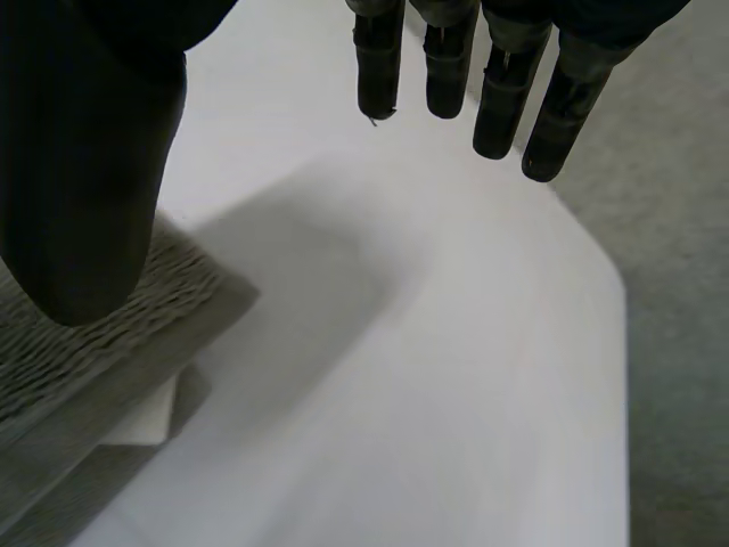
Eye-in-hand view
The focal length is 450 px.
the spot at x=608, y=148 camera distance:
51.5 cm.
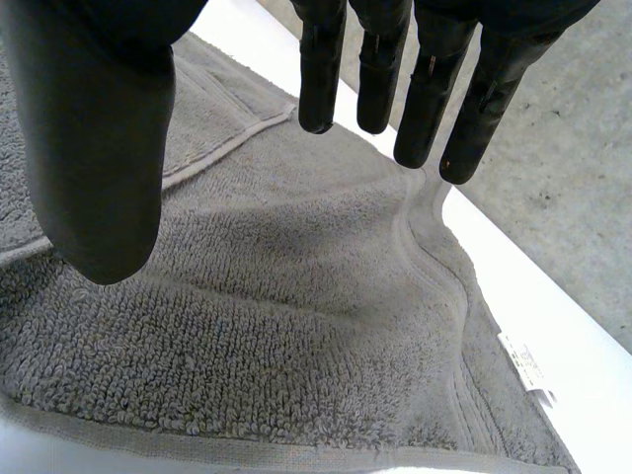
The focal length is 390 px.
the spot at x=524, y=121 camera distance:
56.1 cm.
